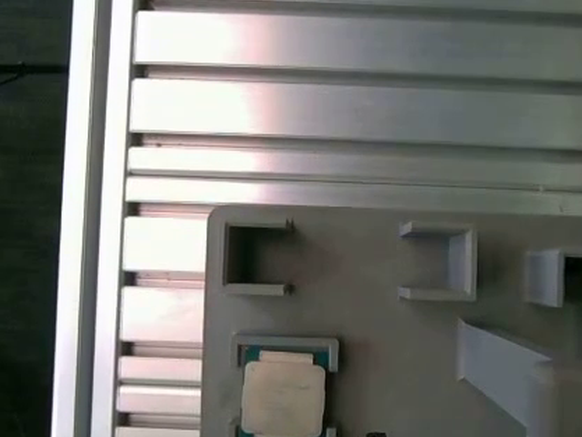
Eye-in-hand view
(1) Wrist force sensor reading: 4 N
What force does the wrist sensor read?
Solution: The wrist sensor reads 4 N.
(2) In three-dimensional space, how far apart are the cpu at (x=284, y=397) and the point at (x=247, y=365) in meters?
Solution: around 0.025 m
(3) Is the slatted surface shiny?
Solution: Yes, the slatted surface is shiny.
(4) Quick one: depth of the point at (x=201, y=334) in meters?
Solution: around 0.315 m
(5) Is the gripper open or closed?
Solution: Can't tell, gripper not clearly visible
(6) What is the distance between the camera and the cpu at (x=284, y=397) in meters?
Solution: around 0.288 m
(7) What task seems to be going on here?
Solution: A computer chip seems to be getting placed in or picked from a grey holder.
